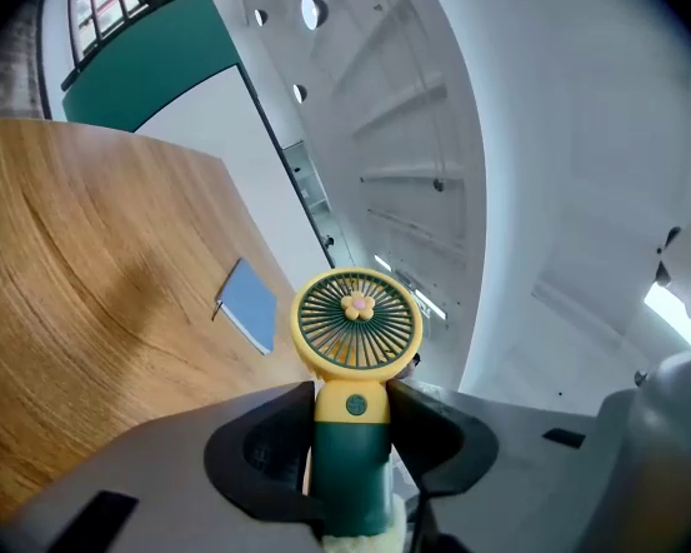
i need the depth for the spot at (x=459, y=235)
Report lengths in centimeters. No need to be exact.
311 centimeters
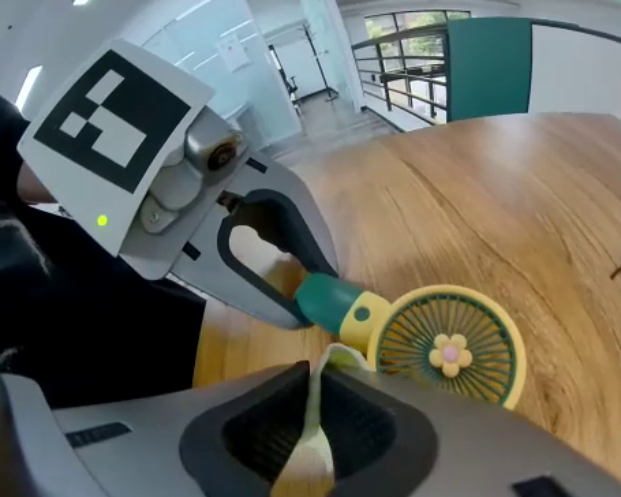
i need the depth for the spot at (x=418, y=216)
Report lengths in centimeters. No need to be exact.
19 centimeters
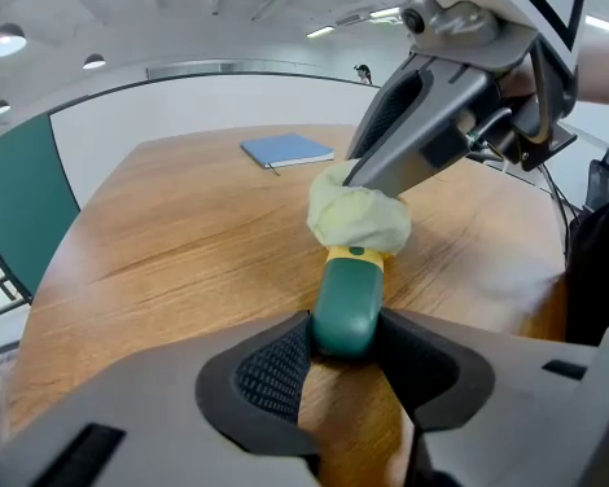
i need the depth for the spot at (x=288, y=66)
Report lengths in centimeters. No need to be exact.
424 centimeters
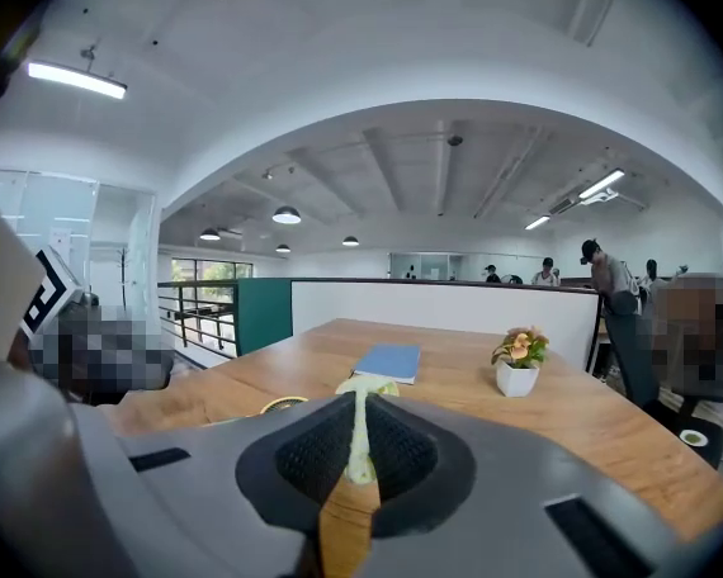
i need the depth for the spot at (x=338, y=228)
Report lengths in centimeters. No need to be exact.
545 centimeters
